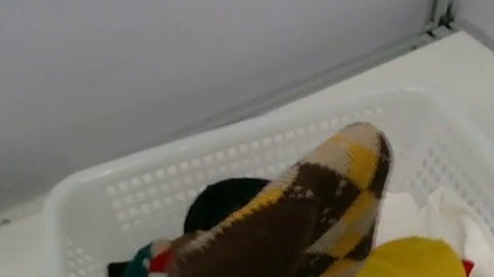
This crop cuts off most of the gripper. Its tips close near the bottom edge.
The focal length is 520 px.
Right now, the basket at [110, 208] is 12.0 inches from the gripper tips.
